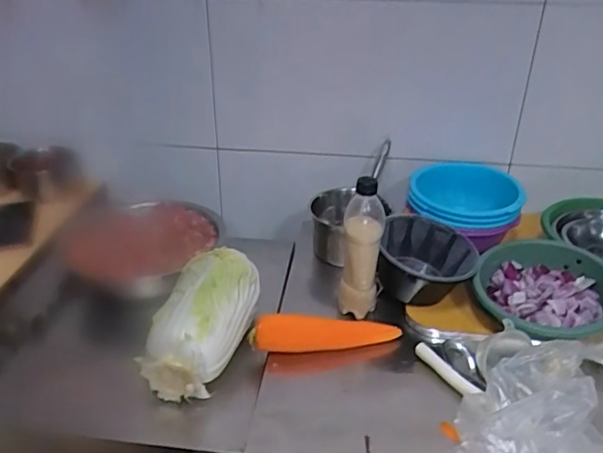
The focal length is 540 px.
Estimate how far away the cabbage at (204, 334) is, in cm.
78.5
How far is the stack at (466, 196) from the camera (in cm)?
100.5
